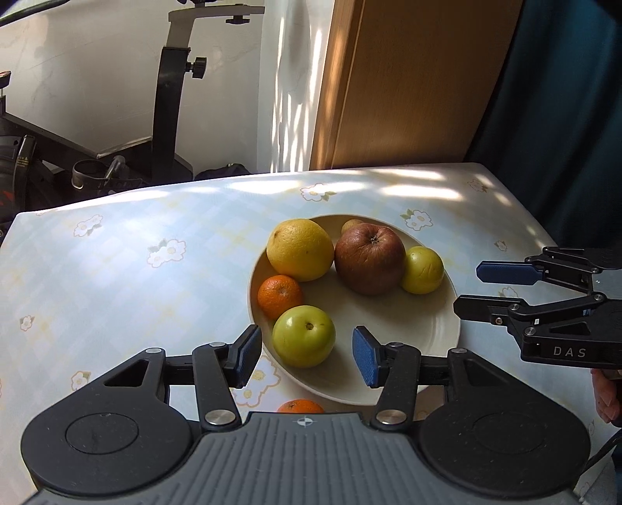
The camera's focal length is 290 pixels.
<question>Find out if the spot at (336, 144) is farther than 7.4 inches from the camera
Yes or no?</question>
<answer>Yes</answer>
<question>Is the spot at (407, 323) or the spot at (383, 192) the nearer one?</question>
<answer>The spot at (407, 323)</answer>
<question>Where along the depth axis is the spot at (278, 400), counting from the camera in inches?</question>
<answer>8.3 inches</answer>
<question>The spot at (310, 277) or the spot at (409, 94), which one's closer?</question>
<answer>The spot at (310, 277)</answer>
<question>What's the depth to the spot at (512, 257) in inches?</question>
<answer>13.5 inches</answer>
